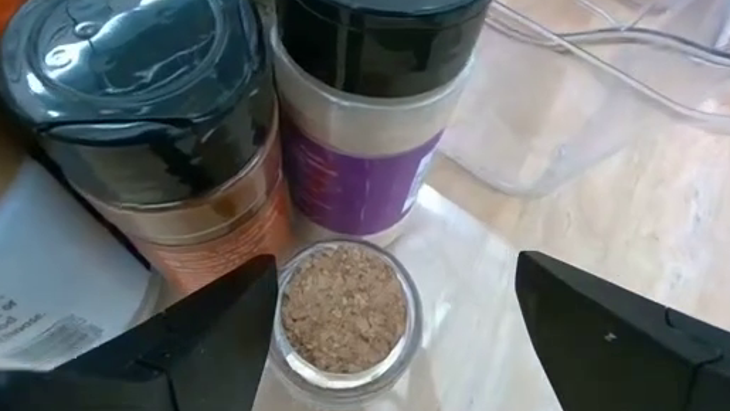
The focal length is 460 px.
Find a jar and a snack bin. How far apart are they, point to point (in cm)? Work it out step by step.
Jar: at (160, 57), depth ≈ 8.1 cm
Snack bin: at (593, 74), depth ≈ 24.6 cm
Difference across the image ≈ 16.8 cm
Depth difference = 24.6 - 8.1 = 16.5 cm
Distance = sqrt(difference across the image^2 + depth difference^2) = sqrt(16.8^2 + 16.5^2) = 23.5 cm
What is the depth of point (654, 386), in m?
0.064
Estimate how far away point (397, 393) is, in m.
0.165
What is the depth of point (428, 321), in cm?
17.8
